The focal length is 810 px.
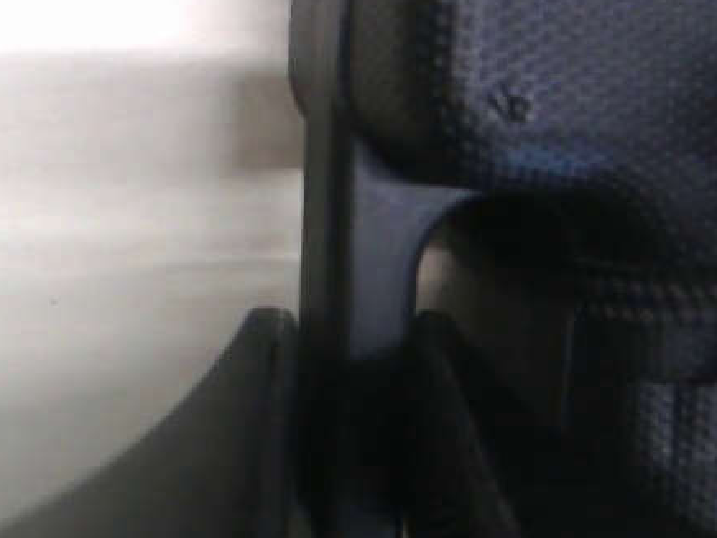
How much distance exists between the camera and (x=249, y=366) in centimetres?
10.7

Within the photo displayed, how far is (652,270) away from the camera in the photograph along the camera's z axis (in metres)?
0.11

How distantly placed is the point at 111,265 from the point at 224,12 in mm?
55

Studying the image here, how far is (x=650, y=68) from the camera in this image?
0.341 feet

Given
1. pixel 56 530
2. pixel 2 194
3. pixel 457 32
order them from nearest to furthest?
pixel 56 530
pixel 457 32
pixel 2 194

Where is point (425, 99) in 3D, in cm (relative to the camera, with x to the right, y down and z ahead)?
(0.8, -2.1, 9.8)

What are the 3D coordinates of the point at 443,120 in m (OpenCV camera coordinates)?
(0.010, -0.018, 0.098)

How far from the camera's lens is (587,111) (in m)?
0.10

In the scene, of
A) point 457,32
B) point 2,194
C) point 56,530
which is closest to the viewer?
point 56,530

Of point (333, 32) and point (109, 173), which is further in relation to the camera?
point (109, 173)

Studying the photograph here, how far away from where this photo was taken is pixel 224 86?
0.527ft

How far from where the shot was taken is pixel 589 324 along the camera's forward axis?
4.52 inches

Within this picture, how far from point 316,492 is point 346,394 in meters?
0.01

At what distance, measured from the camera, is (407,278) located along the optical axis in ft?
0.37

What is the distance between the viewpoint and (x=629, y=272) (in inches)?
4.43

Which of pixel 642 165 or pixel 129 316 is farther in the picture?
pixel 129 316

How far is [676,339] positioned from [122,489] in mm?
75

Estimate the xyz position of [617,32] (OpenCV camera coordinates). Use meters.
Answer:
(0.033, -0.030, 0.102)

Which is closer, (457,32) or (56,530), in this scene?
(56,530)

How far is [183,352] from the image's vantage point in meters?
0.17

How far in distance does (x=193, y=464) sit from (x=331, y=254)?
0.124ft
